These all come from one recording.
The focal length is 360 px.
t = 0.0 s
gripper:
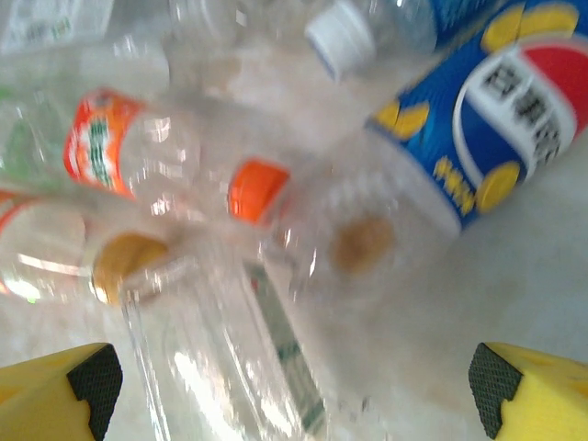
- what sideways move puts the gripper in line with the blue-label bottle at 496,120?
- Right 64 millimeters.
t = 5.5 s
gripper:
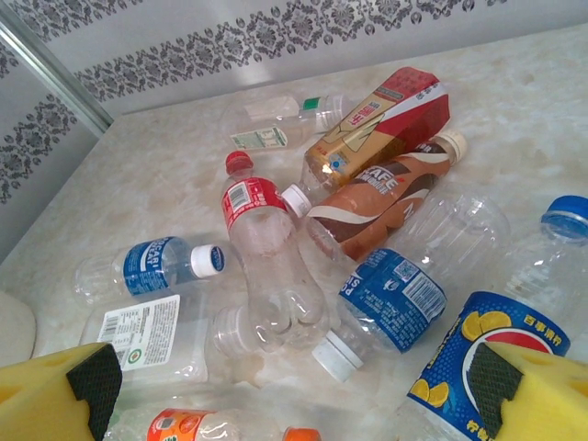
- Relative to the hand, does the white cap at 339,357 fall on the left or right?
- Right.
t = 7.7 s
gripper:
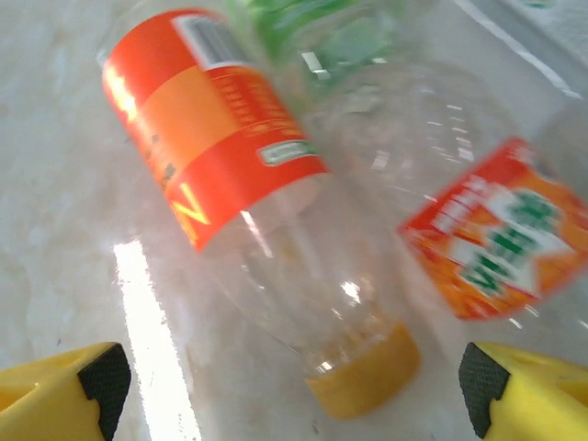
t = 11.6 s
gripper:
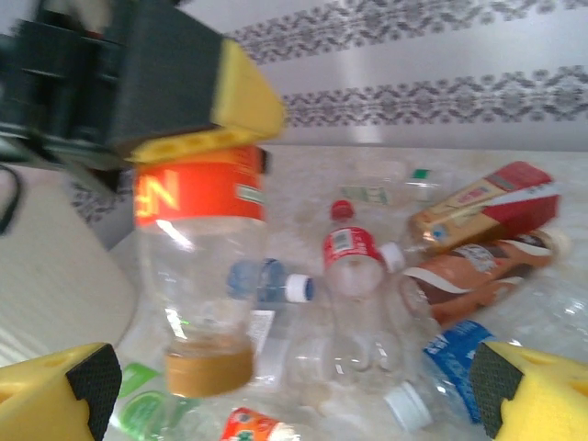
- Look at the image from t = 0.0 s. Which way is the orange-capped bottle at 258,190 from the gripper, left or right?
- Left.
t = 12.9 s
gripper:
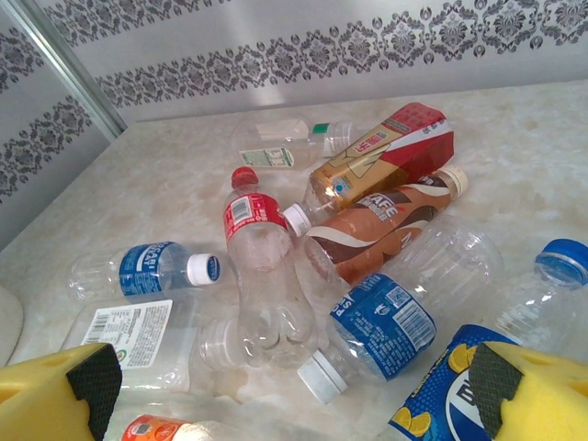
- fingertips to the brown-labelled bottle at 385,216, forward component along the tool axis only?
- 201 millimeters.
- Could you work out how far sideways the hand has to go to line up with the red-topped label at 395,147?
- Right 95 millimeters.
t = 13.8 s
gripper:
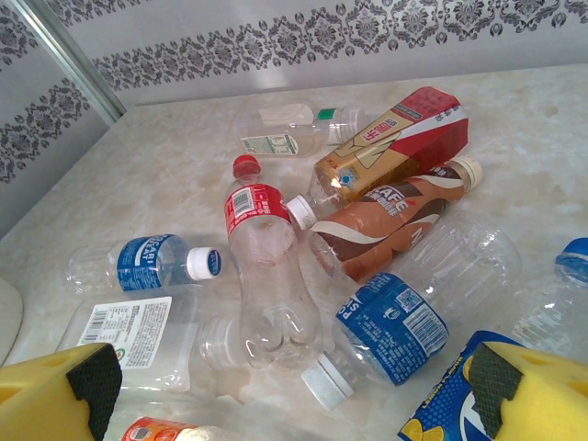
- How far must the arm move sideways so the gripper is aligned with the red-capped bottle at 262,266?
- Left 26 millimeters.
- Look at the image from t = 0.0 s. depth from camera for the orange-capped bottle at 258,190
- 161 millimeters.
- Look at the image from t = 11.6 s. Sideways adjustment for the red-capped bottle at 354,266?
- Right 61 millimeters.
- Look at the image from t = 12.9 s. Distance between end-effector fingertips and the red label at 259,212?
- 258 millimeters.
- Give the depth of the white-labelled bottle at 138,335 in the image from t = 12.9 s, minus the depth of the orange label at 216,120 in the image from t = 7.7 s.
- 185 millimeters.
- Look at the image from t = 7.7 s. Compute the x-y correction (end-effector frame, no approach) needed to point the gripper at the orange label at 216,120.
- Left 25 millimeters; up 52 millimeters.
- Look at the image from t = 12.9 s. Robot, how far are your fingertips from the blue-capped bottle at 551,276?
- 232 millimeters.
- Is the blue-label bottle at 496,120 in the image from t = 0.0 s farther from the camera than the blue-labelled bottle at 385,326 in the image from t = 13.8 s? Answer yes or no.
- No.
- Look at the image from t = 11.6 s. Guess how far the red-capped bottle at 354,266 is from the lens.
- 363 millimeters.
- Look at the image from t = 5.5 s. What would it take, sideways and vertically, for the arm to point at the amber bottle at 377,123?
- Right 76 millimeters; up 12 millimeters.
